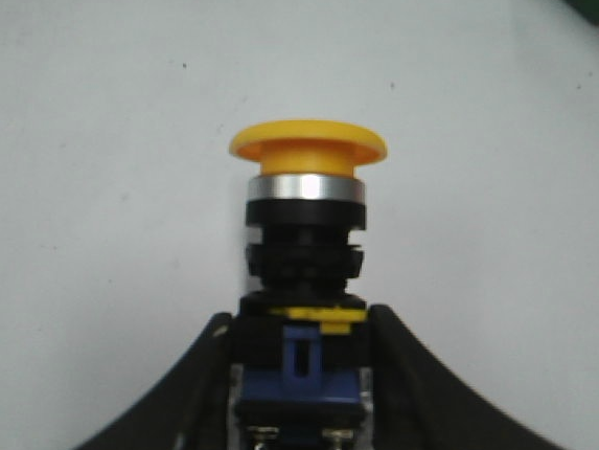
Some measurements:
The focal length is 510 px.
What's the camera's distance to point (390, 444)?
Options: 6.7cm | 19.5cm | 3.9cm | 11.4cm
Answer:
6.7cm
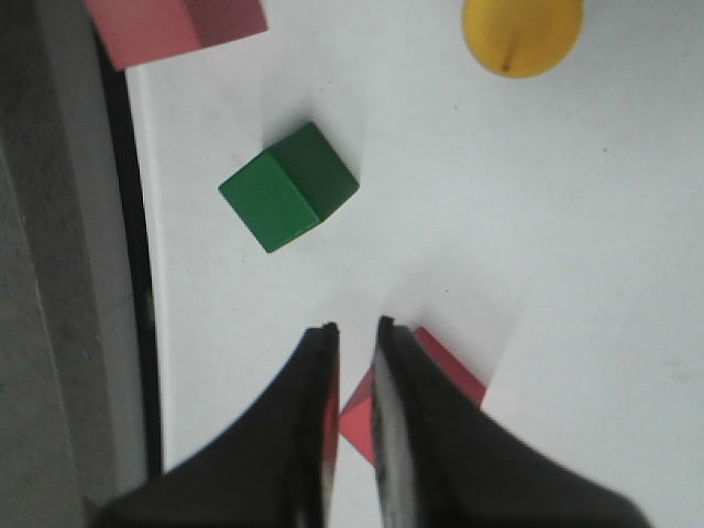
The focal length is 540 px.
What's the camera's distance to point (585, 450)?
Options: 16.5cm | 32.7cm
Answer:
32.7cm
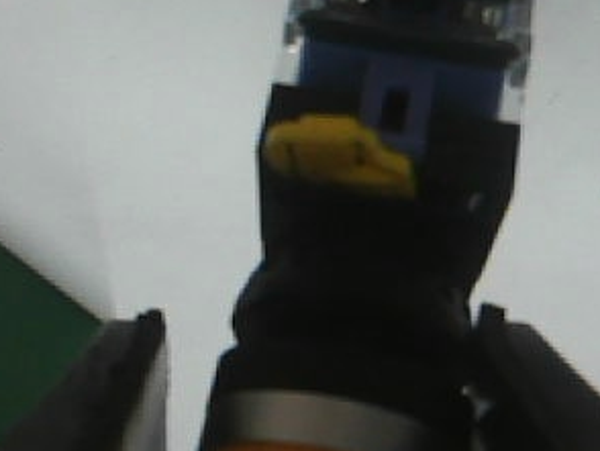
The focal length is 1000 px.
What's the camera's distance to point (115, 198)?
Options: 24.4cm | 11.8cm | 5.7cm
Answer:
24.4cm
